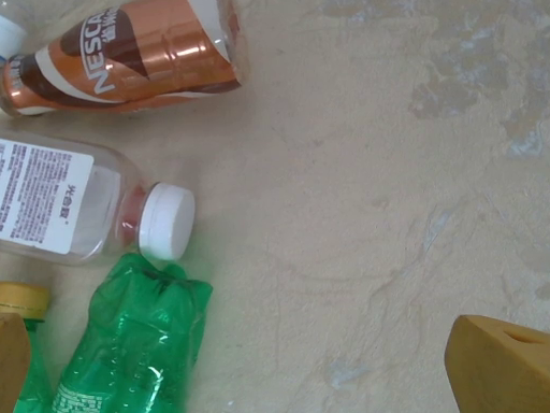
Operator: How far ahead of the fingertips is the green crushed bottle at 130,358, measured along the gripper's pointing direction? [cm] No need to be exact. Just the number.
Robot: 7
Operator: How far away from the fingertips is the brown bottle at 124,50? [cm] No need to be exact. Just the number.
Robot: 16
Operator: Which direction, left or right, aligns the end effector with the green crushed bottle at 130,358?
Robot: left
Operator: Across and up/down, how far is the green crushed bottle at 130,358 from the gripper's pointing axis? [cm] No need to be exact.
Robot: left by 5; down by 9
